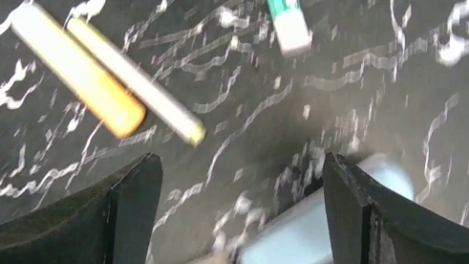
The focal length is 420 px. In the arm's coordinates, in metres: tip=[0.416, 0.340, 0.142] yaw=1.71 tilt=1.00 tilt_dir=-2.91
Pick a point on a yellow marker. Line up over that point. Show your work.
Yellow marker: pixel (95, 87)
Where the gripper would land: (272, 162)
Error right in the picture ≈ -0.115 m
Error up in the picture ≈ 0.049 m
Picture right, in the arm's axes = (cos(yaw), sin(yaw)) = (cos(1.71), sin(1.71)) = (-0.139, 0.990)
Picture up, in the arm's axes = (-sin(yaw), cos(yaw)) = (-0.990, -0.139)
Move = error right × picture right + error up × picture up = -0.115 × (-0.139, 0.990) + 0.049 × (-0.990, -0.139) = (-0.033, -0.121) m
Goal = tip + move = (0.416, 0.340) + (-0.033, -0.121) = (0.383, 0.219) m
Length of the move = √((-0.033)² + (-0.121)²) = 0.125 m
Lined up before moving (within 0.02 m)? 0.125 ≥ 0.02, so no
